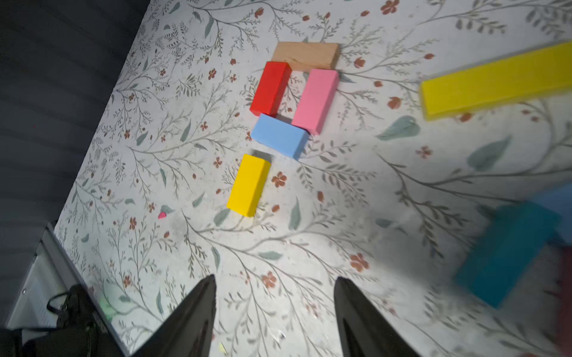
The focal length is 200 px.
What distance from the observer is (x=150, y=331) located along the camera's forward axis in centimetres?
25.2

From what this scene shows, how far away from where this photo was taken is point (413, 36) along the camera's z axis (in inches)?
7.42

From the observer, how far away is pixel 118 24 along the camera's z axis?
0.44m

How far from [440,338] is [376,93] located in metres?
0.19

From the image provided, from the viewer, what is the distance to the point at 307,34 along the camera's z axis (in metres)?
0.24

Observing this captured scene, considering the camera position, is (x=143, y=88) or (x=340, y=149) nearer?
(x=340, y=149)

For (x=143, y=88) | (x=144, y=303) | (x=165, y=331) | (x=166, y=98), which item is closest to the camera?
(x=165, y=331)

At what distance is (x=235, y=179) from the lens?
0.802 ft

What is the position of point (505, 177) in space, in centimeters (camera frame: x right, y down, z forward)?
(16.2, 0.2, 14.1)

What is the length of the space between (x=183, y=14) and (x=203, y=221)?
365mm

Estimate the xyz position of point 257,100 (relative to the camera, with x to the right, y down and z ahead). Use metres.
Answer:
(-0.023, -0.082, 0.236)

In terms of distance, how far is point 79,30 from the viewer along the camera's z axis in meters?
0.40

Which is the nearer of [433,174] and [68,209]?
[433,174]

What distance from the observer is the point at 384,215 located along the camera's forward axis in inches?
6.64

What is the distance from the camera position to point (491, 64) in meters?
0.15

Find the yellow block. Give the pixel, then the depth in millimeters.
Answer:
(248,185), 218 millimeters

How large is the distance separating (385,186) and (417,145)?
0.134 ft

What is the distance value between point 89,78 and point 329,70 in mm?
509
